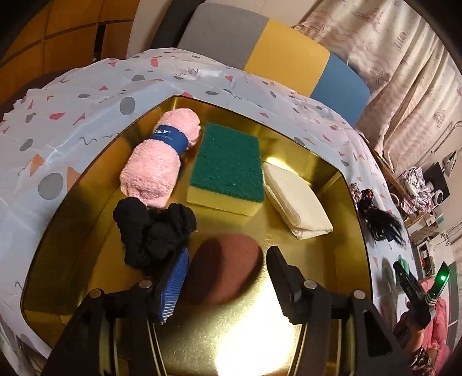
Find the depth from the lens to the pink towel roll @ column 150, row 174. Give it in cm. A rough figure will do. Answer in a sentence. The range from the camera to the pink towel roll @ column 150, row 174 is 13 cm.
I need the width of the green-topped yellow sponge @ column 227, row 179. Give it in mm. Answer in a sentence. The true width of the green-topped yellow sponge @ column 227, row 179 is 68 mm.
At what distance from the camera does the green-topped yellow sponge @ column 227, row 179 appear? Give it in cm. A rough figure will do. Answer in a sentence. The estimated depth of the green-topped yellow sponge @ column 227, row 179 from the camera is 16 cm.
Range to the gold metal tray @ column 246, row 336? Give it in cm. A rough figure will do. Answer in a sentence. Relative to the camera, the gold metal tray @ column 246, row 336 sits at a depth of 12 cm.
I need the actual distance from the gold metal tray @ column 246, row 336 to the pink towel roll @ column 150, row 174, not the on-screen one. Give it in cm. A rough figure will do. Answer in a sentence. distance from the gold metal tray @ column 246, row 336 to the pink towel roll @ column 150, row 174 is roughly 16 cm
